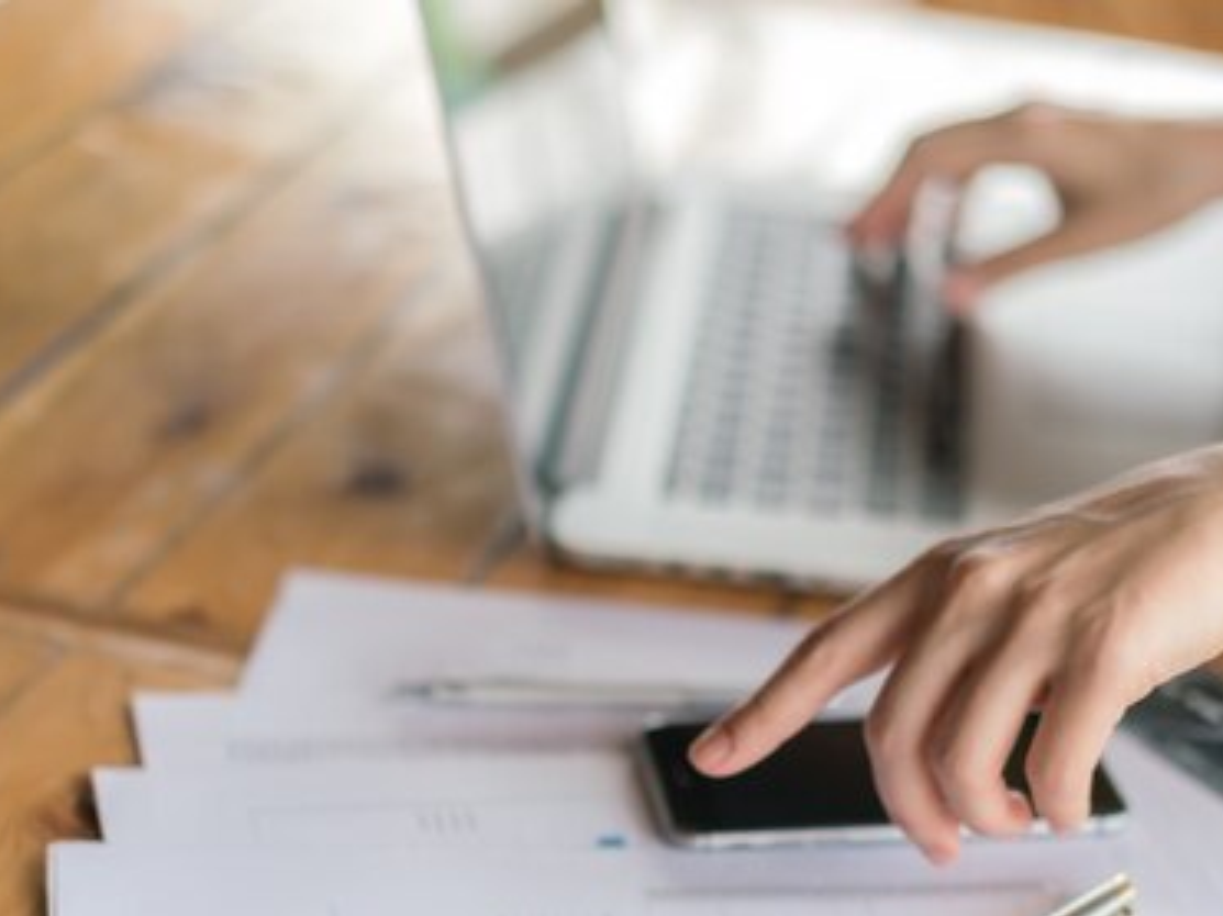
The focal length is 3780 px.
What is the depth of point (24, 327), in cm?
127.5
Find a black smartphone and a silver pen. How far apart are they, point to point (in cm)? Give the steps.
Black smartphone: pixel (799, 792), depth ~ 105.4 cm
Silver pen: pixel (568, 693), depth ~ 110.4 cm
Gap in the image plane ~ 7.0 cm
Depth gap = 110.4 - 105.4 = 5.0 cm
Total distance = sqrt(gap in the image plane**2 + depth gap**2) = sqrt(7.0**2 + 5.0**2) = 8.6 cm
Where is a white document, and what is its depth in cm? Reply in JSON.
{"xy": [611, 822], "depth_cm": 105.0}
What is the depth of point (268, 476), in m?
1.215
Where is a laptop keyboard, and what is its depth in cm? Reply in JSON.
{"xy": [799, 383], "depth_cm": 125.7}
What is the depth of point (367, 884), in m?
1.013
